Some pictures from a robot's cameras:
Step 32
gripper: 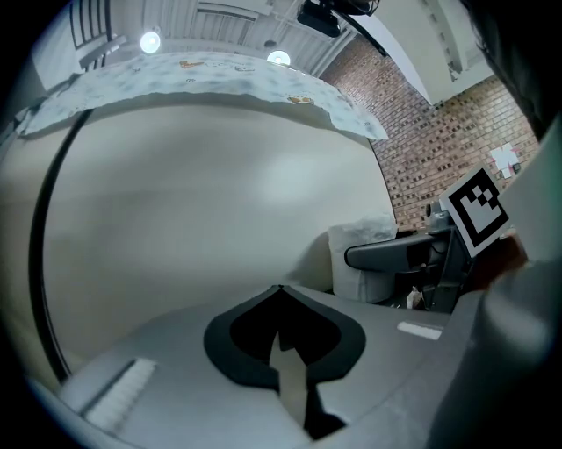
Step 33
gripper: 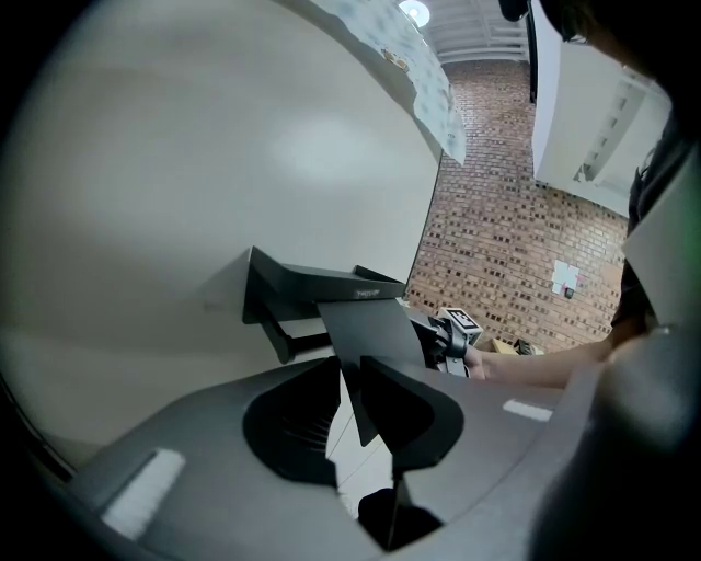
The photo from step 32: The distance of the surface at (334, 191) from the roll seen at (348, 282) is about 16.7 cm.
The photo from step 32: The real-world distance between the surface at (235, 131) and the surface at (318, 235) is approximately 22.4 cm.
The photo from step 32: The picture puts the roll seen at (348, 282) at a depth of 14.0 cm.
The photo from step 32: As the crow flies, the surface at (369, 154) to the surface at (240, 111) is 39.0 cm.
